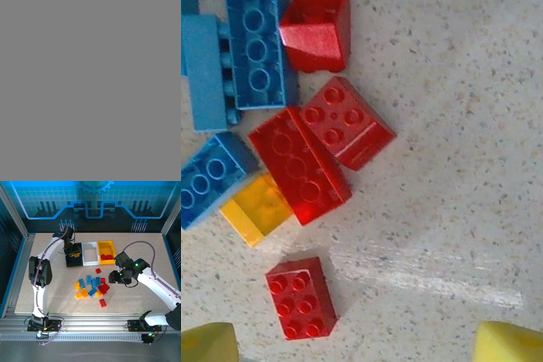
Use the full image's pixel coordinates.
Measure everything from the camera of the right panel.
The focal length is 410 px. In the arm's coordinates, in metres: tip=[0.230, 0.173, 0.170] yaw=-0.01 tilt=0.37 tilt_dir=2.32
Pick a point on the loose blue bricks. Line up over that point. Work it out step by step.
Loose blue bricks: at (254, 44)
Spot straight below the gripper: (422, 196)
Gap right in the image ≈ -0.094 m
Gap up in the image ≈ 0.088 m
Image right, in the arm's axes = (cos(yaw), sin(yaw)) = (cos(-0.01), sin(-0.01)) = (1.000, -0.010)
Image up, in the arm's axes = (-sin(yaw), cos(yaw)) = (0.010, 1.000)
Move = gap right × image right + gap up × image up = -0.094 × (1.000, -0.010) + 0.088 × (0.010, 1.000) = (-0.093, 0.089) m
Target = tip + move = (0.230, 0.173) + (-0.093, 0.089) = (0.137, 0.262) m
Length of the move = √((-0.093)² + 0.089²) = 0.129 m
Lined up before moving (within 0.02 m)? 0.129 ≥ 0.02, so no
